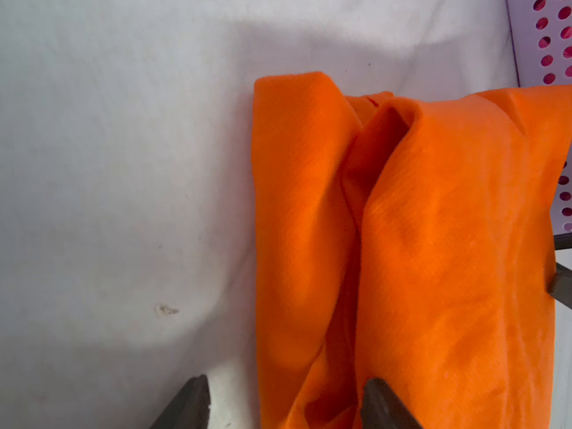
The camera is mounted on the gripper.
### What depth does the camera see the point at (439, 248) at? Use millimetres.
98 mm

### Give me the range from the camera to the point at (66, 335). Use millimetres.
77 mm

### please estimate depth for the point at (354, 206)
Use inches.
4.1 in

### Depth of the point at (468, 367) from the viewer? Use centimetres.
10.4 cm

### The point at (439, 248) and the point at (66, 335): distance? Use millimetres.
112 mm

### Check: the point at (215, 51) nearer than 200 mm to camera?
yes

